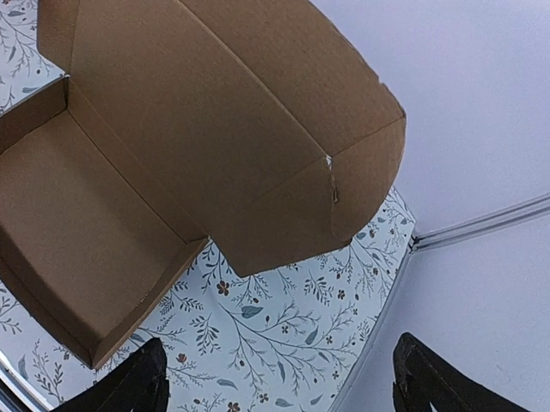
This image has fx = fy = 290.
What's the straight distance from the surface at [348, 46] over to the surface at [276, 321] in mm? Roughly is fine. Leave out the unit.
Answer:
355
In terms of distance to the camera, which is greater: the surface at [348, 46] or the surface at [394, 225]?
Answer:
surface at [394, 225]
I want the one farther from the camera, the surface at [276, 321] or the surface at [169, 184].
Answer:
surface at [276, 321]
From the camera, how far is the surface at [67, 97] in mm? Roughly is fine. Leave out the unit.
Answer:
284
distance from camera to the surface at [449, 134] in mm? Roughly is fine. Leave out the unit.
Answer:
500
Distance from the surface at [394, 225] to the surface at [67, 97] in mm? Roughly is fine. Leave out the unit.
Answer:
633
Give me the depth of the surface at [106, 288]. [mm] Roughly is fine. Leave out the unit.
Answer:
278
